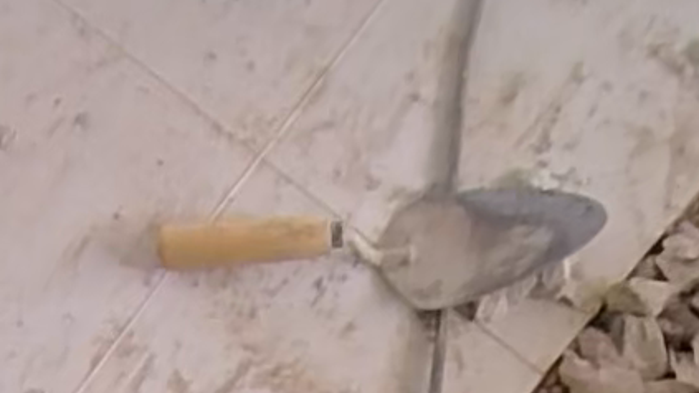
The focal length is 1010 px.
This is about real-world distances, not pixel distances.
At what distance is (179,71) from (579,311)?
374mm

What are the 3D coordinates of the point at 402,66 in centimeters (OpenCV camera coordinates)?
(4.2, -10.4, 81.1)

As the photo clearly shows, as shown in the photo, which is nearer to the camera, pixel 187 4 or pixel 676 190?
pixel 676 190

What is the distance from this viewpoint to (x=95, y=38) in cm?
84.1

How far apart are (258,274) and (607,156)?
0.896ft

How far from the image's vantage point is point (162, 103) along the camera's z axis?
809 millimetres

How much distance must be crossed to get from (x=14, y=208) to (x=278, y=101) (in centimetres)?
21.9

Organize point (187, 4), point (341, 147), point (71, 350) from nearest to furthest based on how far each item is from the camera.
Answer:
point (71, 350)
point (341, 147)
point (187, 4)

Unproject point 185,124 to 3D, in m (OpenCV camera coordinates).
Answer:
(-0.130, -0.057, 0.792)

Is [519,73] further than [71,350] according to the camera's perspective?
Yes

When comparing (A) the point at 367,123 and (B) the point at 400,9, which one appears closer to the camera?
(A) the point at 367,123

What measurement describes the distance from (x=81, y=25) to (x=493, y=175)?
371 millimetres

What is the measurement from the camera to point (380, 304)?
0.701m

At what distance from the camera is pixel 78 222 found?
743mm

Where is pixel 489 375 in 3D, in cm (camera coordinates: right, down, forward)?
(9.4, 12.0, 67.9)

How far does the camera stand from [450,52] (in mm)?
820

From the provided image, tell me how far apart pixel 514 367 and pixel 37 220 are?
36.5cm

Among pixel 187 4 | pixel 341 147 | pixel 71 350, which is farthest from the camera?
pixel 187 4

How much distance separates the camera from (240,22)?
829 mm

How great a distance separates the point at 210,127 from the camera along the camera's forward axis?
0.784 meters

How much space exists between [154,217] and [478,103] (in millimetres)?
259

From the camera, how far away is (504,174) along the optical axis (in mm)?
755

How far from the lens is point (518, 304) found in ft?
2.284
